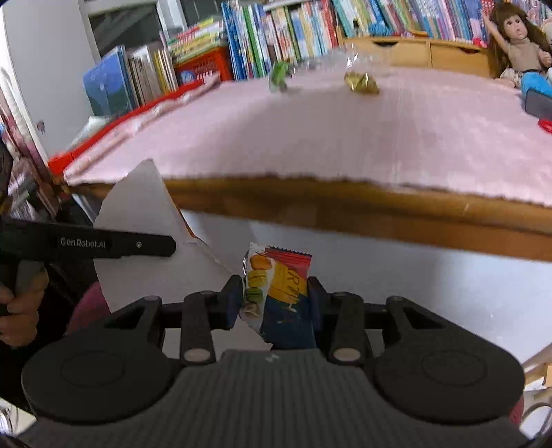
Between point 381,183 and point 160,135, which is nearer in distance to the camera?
point 381,183

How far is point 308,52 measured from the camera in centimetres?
67.1

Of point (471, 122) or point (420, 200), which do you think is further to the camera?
point (471, 122)

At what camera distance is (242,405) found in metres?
0.040

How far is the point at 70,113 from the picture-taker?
1.947 feet

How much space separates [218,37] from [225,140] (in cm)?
62.8

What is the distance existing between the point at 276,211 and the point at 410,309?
0.588 feet

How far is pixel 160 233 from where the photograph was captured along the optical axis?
189 mm

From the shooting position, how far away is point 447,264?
0.737 feet

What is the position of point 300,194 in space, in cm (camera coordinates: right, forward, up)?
(2.2, 20.1, 2.0)

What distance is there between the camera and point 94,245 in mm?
131

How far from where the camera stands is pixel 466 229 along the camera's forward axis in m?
0.156

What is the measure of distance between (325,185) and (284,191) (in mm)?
35

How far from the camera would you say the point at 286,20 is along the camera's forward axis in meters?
0.611

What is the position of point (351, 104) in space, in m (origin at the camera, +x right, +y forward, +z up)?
(0.103, 0.303, 0.153)

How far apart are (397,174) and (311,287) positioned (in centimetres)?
10.7

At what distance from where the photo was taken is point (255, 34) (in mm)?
661

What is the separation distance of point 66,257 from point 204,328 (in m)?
0.113

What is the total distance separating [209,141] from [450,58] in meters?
0.662

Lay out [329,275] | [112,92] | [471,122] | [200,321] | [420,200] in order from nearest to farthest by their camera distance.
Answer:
[200,321] → [420,200] → [471,122] → [329,275] → [112,92]

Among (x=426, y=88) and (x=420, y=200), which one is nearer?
(x=420, y=200)

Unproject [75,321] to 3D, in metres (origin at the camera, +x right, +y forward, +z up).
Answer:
(-0.326, 0.305, -0.167)

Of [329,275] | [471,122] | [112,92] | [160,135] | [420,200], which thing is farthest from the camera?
[112,92]
